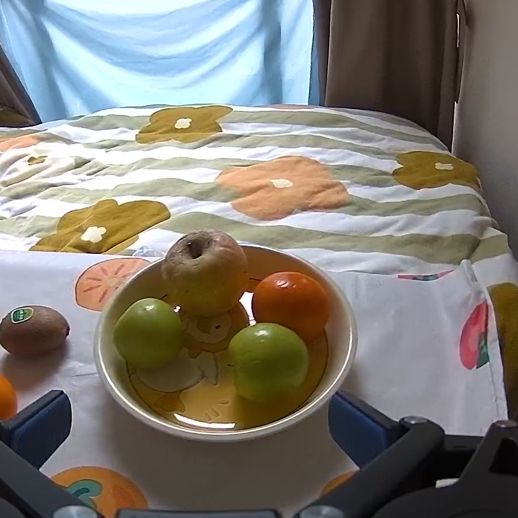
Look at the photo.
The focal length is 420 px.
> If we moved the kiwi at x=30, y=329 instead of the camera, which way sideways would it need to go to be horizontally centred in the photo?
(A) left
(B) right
(B) right
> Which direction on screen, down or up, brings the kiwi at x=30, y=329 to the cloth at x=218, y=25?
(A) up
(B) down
(A) up
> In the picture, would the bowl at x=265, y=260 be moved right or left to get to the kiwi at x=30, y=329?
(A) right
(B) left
(B) left
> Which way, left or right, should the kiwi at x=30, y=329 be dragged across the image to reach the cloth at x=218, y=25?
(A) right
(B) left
(A) right
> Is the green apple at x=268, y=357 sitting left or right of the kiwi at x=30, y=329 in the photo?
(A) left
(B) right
(B) right
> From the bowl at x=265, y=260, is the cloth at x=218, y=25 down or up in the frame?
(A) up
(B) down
(A) up
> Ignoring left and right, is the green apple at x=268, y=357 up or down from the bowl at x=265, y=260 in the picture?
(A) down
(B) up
(A) down
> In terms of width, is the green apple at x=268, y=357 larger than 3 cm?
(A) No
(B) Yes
(B) Yes
